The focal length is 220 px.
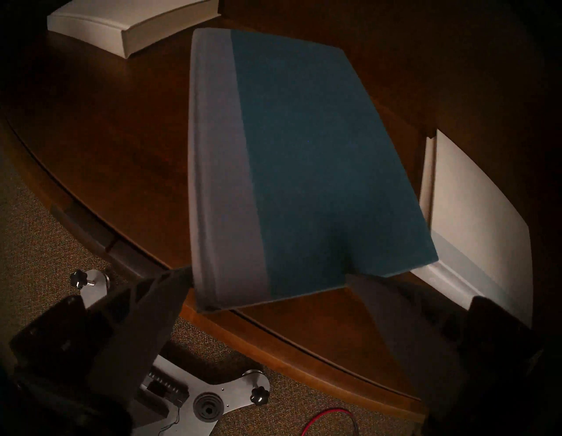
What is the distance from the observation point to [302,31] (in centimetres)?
22.8

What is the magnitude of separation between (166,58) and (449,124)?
1.077 feet

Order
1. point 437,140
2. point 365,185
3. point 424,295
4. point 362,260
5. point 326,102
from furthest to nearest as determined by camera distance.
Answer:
1. point 437,140
2. point 326,102
3. point 365,185
4. point 362,260
5. point 424,295

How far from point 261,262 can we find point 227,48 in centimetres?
17.0

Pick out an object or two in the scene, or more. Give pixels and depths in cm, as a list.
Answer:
- blue book (304, 152): 13.1 cm
- pale blue strip (468, 261): 16.4 cm

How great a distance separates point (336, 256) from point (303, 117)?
96 millimetres

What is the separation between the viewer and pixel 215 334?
129 millimetres

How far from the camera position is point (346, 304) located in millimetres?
143

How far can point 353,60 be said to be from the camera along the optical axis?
22.9 centimetres

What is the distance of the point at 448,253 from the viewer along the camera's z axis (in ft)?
0.524

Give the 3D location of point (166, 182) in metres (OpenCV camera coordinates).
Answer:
(-0.076, -0.023, 0.141)

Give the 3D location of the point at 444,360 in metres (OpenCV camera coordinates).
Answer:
(0.047, 0.040, 0.048)

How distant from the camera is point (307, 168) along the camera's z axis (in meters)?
0.127

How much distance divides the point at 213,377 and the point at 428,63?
38.98 inches

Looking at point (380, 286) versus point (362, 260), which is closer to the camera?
point (380, 286)

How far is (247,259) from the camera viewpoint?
0.321 feet

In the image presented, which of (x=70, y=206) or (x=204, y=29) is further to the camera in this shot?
(x=204, y=29)

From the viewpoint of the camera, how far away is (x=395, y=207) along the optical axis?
0.441ft
